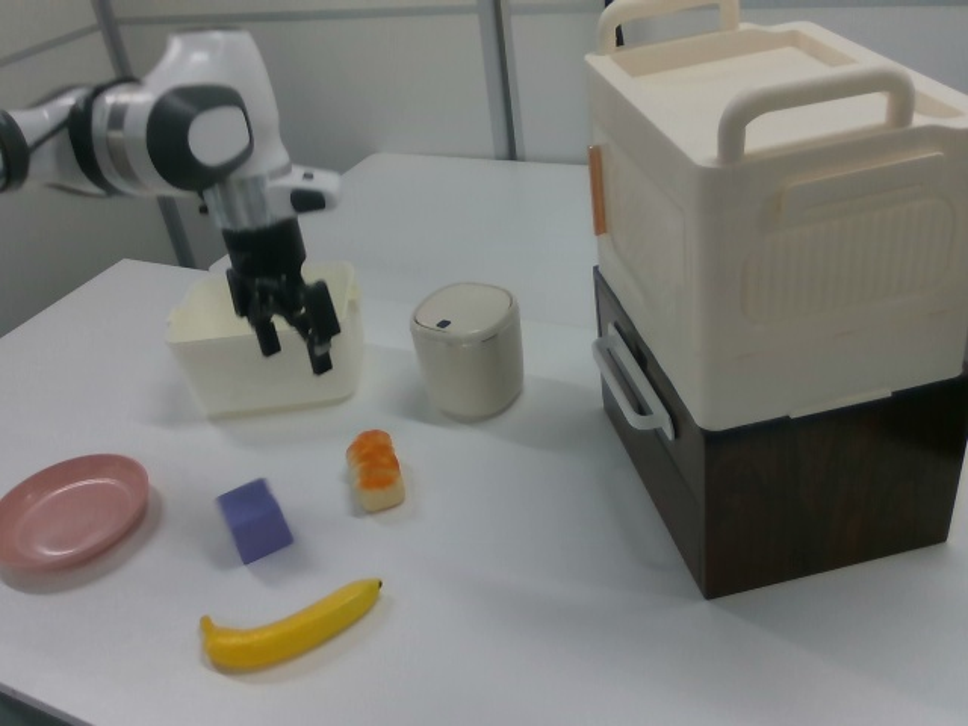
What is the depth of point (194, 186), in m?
0.791
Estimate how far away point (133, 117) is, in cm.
75.6
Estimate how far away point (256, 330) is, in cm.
100.0
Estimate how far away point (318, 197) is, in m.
0.880
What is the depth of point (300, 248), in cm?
92.5
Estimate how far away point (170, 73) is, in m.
0.782
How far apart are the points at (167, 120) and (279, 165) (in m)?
0.143
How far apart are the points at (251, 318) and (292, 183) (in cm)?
18.4
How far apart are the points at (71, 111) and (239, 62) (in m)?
0.149
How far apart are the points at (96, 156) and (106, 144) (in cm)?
1.9
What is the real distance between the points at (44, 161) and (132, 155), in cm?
8.4
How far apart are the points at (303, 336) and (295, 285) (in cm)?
5.3
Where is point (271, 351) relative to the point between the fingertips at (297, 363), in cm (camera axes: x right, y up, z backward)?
-3.4, 1.3, -2.5
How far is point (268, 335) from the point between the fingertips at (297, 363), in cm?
5.0
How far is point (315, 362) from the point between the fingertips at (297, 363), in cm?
5.3
